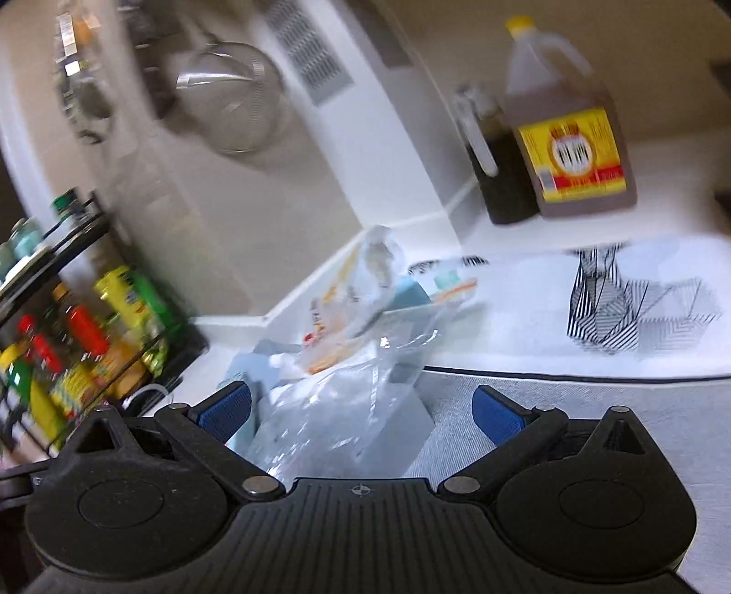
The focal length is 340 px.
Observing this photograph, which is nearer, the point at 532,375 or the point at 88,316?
the point at 532,375

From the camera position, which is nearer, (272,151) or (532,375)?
(532,375)

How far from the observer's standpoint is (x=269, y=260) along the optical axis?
0.433 metres

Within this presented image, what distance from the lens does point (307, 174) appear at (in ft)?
1.560

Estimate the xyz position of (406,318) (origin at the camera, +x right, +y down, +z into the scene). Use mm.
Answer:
(28, 8, 227)

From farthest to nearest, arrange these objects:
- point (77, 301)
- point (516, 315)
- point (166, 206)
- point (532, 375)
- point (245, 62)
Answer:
point (77, 301), point (166, 206), point (245, 62), point (516, 315), point (532, 375)

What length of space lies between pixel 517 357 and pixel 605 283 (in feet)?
0.318

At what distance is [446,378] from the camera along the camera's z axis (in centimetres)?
25.3

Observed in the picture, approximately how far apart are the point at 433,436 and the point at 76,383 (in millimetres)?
636

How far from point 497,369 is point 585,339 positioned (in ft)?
0.226

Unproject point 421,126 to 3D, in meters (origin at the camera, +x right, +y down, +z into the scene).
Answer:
(0.079, -0.249, 0.426)

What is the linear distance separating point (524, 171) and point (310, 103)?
32.1 centimetres

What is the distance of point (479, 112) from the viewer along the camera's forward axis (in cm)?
37.3

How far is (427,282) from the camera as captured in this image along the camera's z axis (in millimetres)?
399

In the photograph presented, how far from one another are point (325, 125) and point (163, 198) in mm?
255

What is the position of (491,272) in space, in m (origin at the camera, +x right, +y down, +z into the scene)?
(0.133, -0.035, 0.340)

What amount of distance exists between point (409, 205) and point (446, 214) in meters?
0.059

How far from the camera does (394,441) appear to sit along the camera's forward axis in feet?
0.635

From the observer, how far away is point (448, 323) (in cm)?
31.2

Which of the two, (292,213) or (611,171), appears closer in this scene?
(611,171)

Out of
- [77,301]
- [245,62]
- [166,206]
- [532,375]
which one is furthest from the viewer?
[77,301]

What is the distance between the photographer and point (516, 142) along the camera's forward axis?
38.9 cm

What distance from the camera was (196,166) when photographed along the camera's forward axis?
360mm
